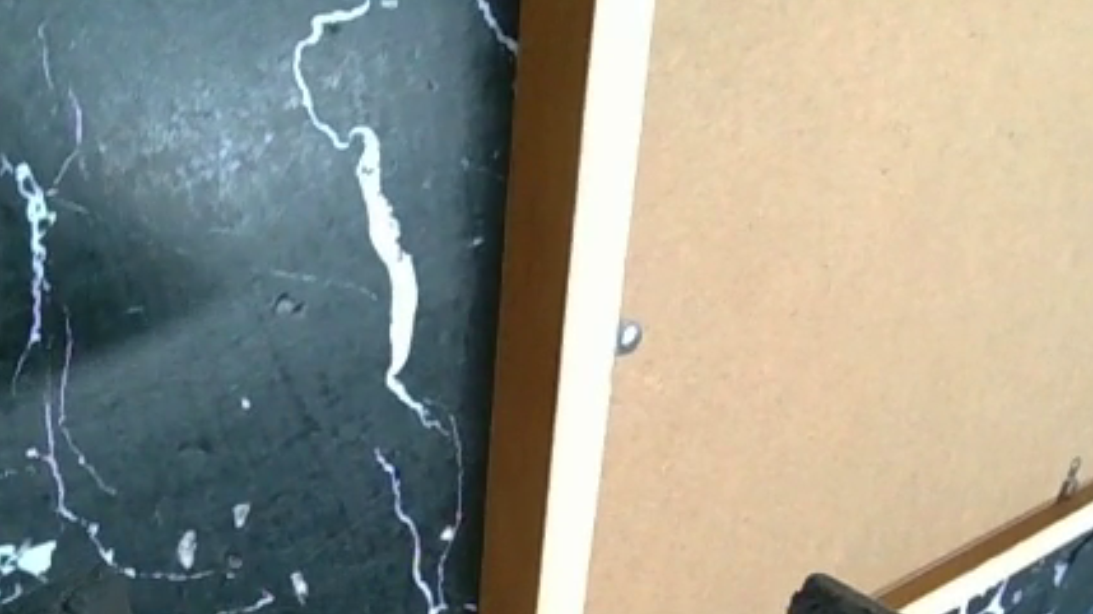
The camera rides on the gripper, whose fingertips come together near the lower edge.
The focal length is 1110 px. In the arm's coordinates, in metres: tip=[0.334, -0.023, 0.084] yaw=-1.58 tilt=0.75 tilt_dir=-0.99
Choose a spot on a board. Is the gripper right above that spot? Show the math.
Board: pixel (938, 77)
Going straight down, the gripper lands at: (223, 414)
Error right in the picture ≈ 0.194 m
Error up in the picture ≈ 0.043 m
Picture right, in the arm's axes = (cos(yaw), sin(yaw)) = (cos(-1.58), sin(-1.58)) = (-0.009, -1.000)
Picture up, in the arm's axes = (-sin(yaw), cos(yaw)) = (1.000, -0.009)
Move = error right × picture right + error up × picture up = 0.194 × (-0.009, -1.000) + 0.043 × (1.000, -0.009) = (0.041, -0.194) m
Target = tip + move = (0.334, -0.023) + (0.041, -0.194) = (0.375, -0.217) m
Length of the move = √(0.041² + (-0.194)²) = 0.198 m
Lined up (within 0.02 m)? 0.198 ≥ 0.02, so no
